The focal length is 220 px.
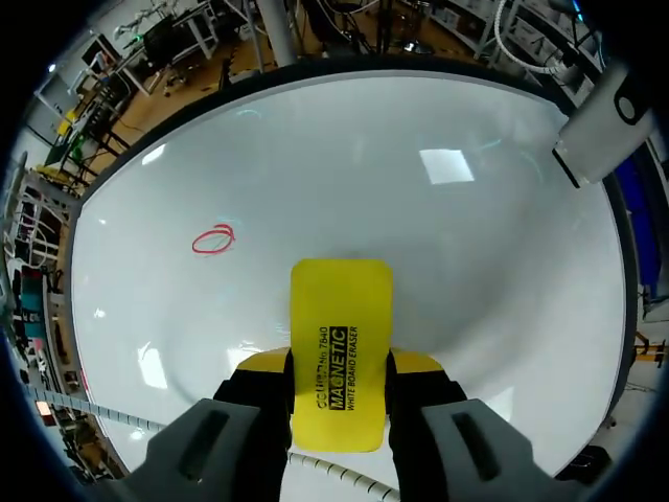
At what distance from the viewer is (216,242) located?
14.0cm

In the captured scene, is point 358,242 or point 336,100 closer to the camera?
point 358,242

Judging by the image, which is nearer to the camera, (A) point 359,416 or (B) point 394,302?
(A) point 359,416

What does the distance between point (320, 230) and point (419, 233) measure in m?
0.06

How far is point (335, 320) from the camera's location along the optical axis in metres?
0.09

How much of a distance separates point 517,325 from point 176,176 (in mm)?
312

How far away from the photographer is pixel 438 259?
0.13m

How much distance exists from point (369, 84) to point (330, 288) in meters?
0.19

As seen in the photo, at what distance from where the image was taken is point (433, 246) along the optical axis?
0.13 m

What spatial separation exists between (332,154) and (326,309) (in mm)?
108

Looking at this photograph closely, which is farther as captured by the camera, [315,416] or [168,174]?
[168,174]

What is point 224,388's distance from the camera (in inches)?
2.38

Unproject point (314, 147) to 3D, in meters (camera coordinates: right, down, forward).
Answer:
(-0.019, -0.079, 0.148)

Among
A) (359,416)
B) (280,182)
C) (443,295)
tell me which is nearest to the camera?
(359,416)

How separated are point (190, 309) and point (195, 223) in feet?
0.21

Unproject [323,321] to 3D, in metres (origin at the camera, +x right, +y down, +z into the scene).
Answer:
(-0.007, 0.028, 0.092)

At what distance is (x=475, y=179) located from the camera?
0.446ft

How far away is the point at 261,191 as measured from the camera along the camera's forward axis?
14.4 centimetres

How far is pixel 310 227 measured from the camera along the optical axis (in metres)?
0.14

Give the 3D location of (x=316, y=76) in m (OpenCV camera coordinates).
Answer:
(-0.024, -0.179, 0.166)

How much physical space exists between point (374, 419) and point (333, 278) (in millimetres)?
71

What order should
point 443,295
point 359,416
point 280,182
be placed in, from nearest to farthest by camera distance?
point 359,416
point 443,295
point 280,182

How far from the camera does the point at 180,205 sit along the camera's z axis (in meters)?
0.15
